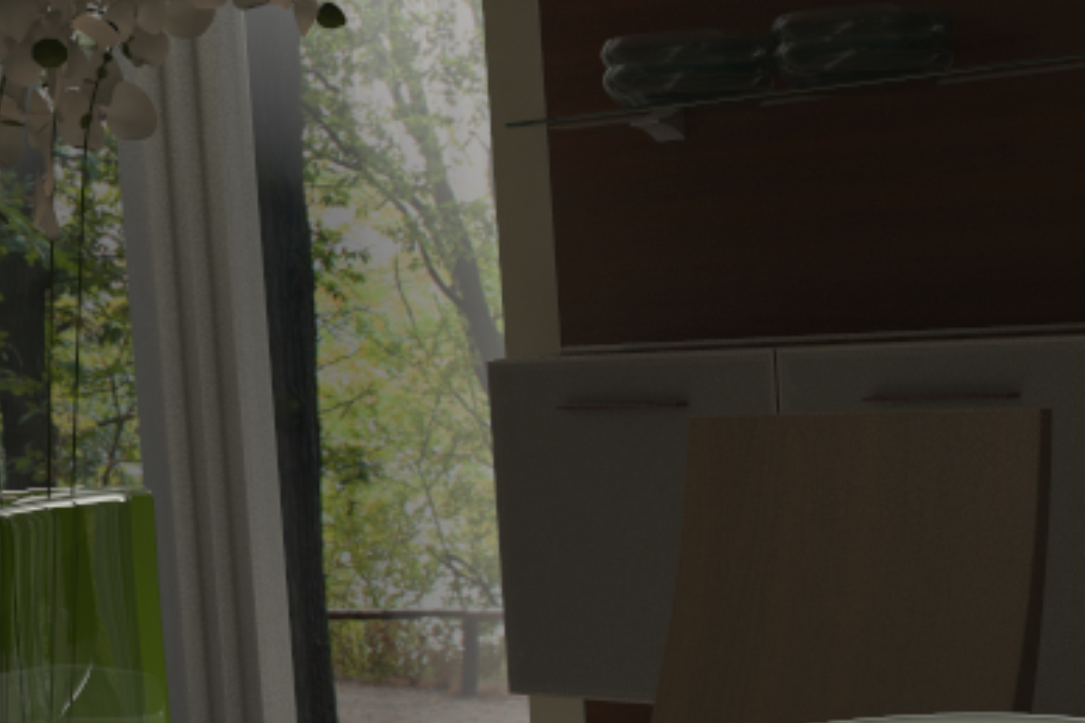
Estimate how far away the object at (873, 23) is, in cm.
387.1
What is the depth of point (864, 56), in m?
3.840
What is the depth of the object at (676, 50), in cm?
408.0
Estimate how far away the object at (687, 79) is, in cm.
408.4
